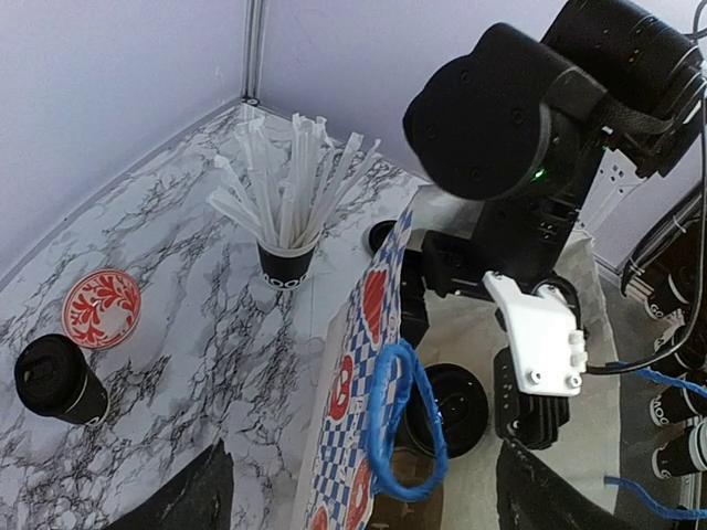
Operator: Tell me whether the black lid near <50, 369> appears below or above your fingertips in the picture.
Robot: above
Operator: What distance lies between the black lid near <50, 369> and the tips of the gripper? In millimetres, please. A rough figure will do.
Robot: approx. 359 millimeters
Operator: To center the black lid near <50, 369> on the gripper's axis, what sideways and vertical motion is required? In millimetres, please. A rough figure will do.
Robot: left: 309 millimeters / down: 114 millimeters
